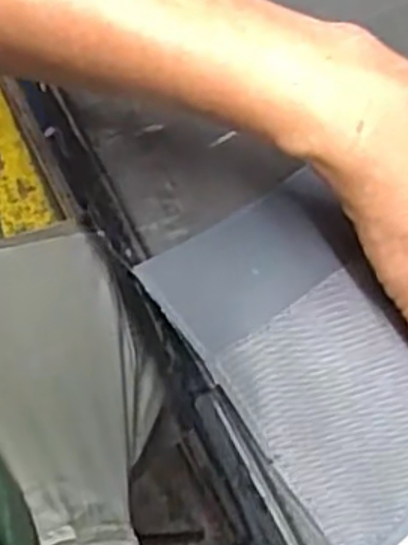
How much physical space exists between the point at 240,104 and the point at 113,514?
31.6 centimetres

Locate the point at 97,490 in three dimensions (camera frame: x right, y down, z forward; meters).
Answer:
(-0.059, 0.119, 0.515)

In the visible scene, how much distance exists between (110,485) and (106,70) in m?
0.312

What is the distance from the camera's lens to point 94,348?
58.3cm

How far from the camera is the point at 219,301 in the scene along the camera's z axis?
328mm

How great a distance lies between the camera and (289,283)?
0.333m

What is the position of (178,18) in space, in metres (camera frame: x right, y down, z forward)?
(-0.008, -0.078, 0.257)

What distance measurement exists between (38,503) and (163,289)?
0.694 ft

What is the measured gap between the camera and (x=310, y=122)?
0.256 m

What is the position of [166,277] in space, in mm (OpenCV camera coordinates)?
(-14, 1, 332)

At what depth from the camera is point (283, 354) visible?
1.048ft

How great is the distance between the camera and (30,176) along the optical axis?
1383 millimetres

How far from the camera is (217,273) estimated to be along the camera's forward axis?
33.5 centimetres

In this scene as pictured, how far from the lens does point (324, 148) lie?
0.853 feet

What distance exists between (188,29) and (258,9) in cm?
2.7

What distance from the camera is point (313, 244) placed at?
340 millimetres

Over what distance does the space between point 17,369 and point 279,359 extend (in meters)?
0.276

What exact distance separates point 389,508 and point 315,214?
112 mm
